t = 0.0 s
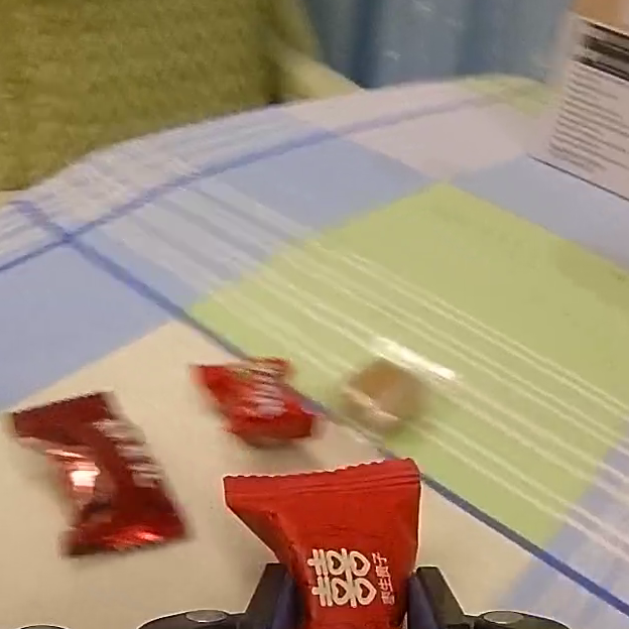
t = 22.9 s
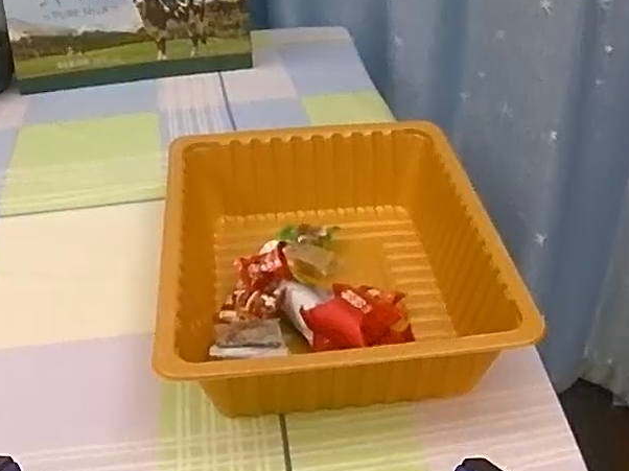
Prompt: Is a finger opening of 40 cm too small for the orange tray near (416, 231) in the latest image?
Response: no

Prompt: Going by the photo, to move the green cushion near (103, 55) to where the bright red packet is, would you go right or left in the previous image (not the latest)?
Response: right

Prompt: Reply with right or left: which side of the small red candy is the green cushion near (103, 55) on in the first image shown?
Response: left

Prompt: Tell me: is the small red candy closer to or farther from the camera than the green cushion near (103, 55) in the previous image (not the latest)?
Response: closer

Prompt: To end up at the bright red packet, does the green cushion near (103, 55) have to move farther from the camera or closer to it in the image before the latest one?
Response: closer

